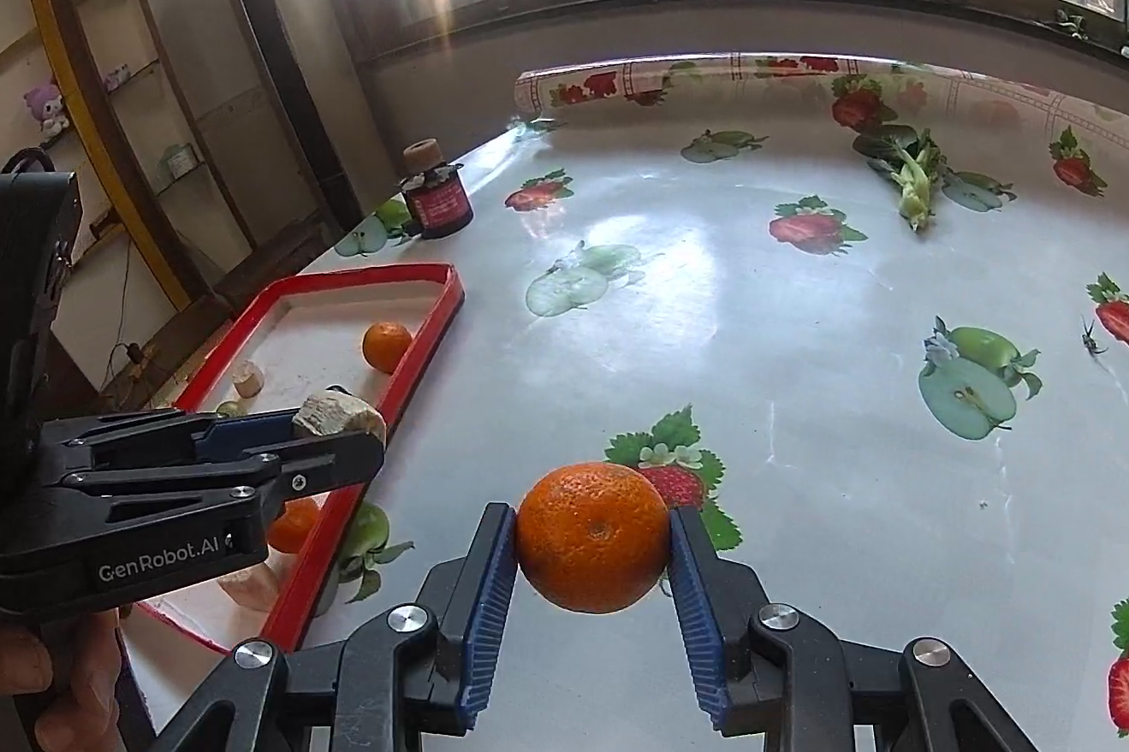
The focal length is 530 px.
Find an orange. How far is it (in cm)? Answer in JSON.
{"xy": [591, 525], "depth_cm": 10.9}
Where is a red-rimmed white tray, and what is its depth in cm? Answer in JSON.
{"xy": [306, 324], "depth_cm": 40.6}
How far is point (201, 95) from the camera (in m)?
1.43
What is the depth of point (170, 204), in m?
1.46
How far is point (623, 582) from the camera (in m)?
0.11
